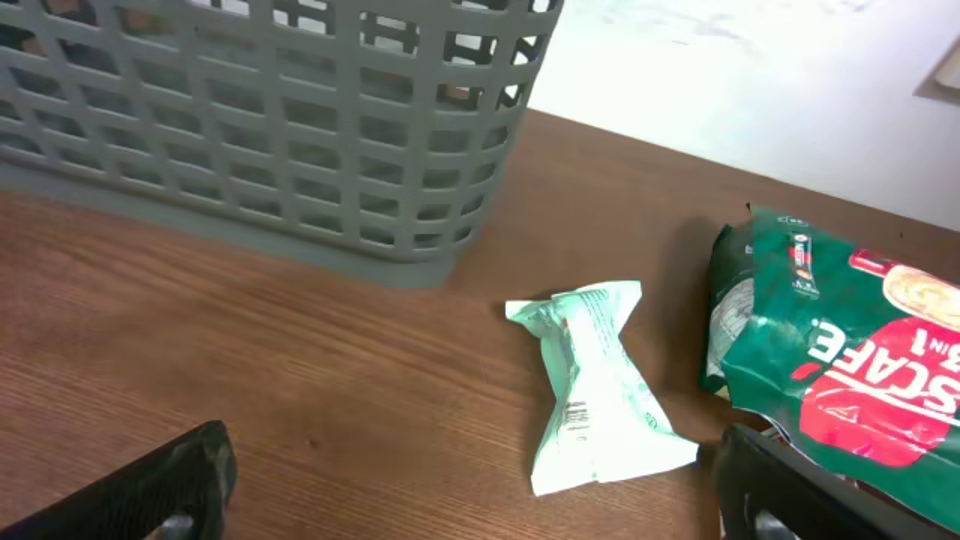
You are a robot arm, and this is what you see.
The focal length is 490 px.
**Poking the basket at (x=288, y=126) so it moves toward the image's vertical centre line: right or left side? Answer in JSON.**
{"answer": "left"}

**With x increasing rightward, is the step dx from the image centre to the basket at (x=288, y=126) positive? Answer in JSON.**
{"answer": "no"}

